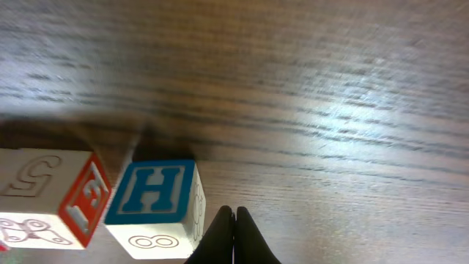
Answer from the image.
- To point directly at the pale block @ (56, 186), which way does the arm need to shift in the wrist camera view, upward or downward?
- Up
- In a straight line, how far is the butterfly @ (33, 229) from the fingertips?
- About 7.1 centimetres
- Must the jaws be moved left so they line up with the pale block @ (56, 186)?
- Yes
